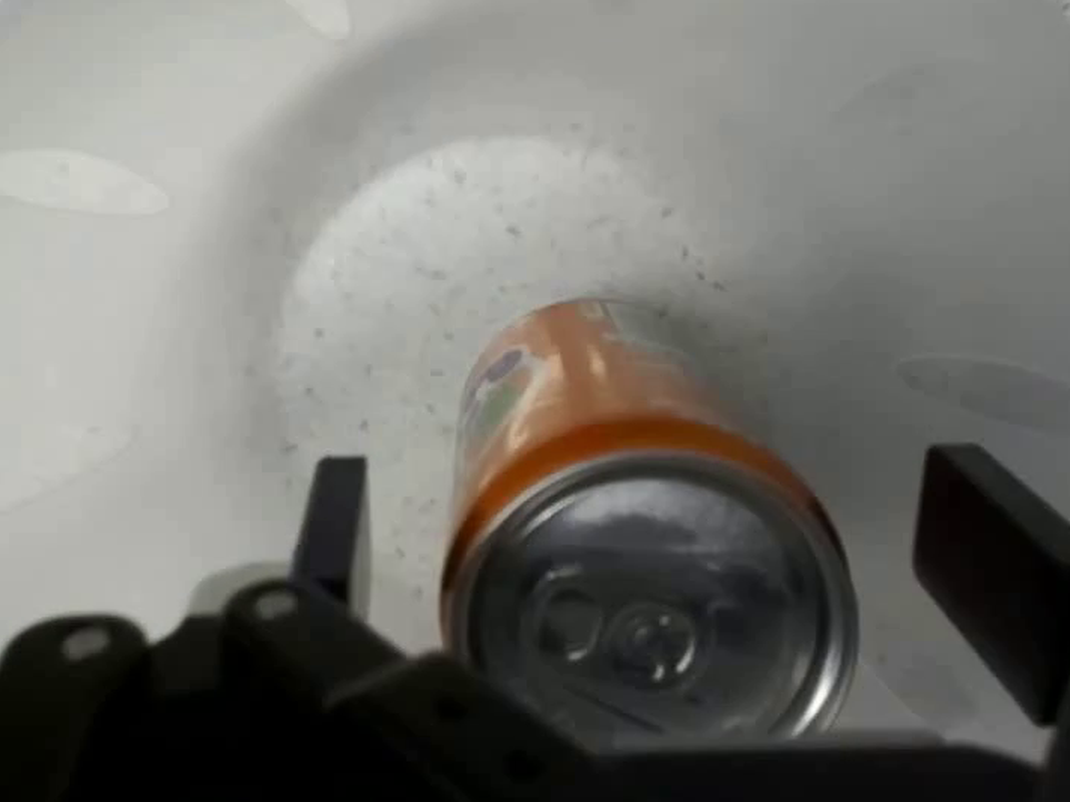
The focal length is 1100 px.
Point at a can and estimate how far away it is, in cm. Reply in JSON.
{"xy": [647, 601], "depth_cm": 15.0}
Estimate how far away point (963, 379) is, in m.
0.242
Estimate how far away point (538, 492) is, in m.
0.148
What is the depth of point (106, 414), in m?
0.216
